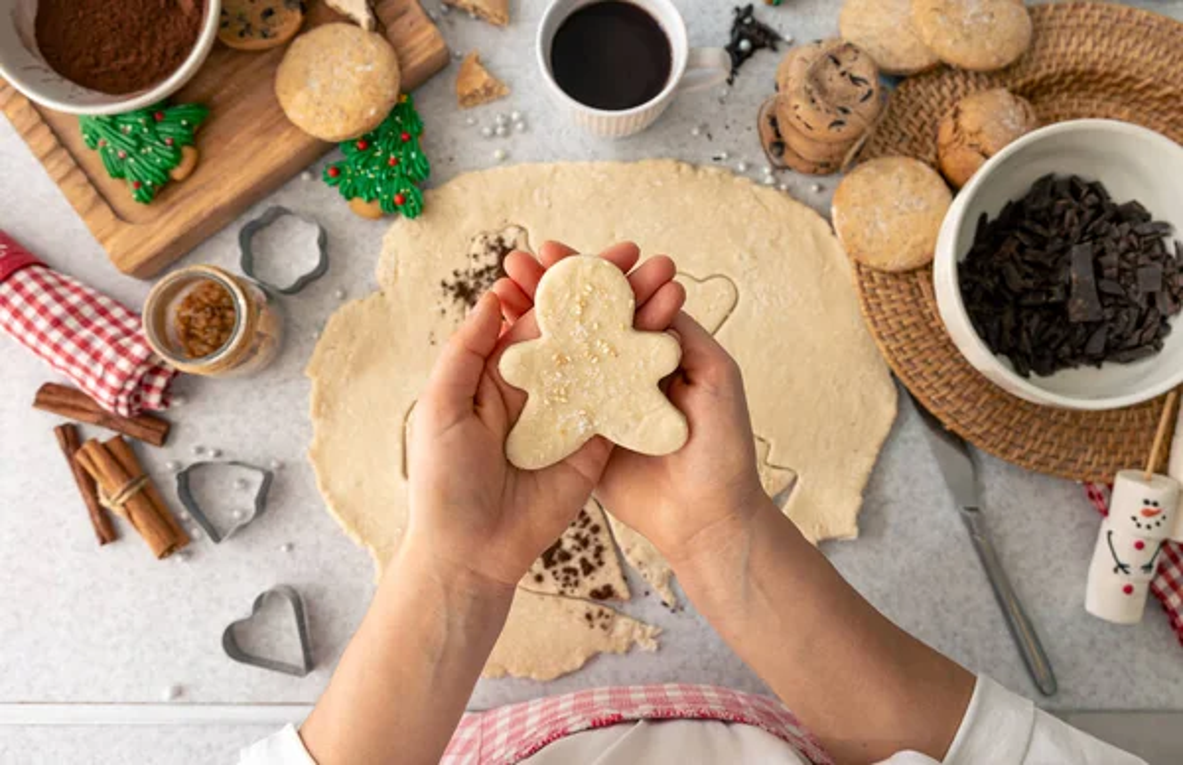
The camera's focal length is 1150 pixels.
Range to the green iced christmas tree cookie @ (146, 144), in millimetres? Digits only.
646
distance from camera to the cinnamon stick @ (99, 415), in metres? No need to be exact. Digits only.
0.66
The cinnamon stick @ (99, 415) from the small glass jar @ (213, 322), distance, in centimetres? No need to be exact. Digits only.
9
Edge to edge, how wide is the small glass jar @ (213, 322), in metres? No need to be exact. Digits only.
0.06
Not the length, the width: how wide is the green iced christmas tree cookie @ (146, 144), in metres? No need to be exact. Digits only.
0.06
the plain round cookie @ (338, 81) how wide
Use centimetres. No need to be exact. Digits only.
7
